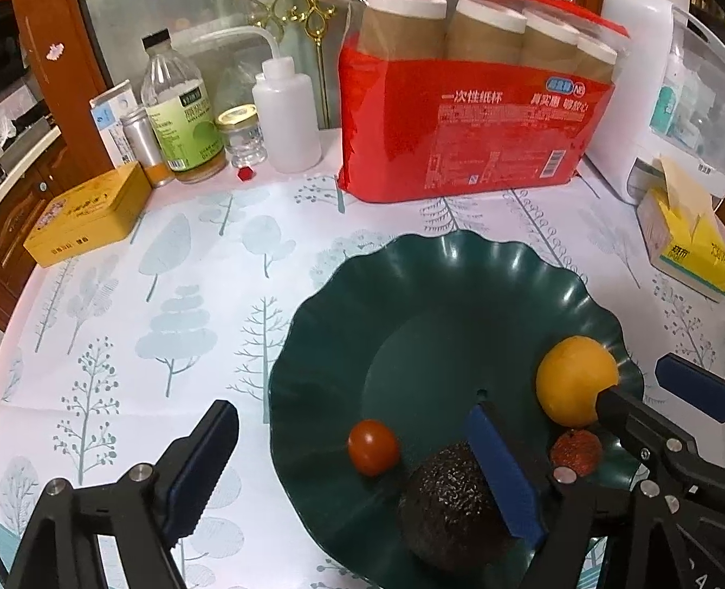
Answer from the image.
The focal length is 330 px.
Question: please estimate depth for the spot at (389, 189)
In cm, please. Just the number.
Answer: 29

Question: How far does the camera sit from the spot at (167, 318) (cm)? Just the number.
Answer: 24

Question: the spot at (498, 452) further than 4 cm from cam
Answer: yes

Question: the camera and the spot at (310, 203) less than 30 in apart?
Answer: yes

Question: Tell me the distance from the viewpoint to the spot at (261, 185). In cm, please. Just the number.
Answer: 34

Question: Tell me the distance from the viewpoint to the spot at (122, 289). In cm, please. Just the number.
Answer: 26

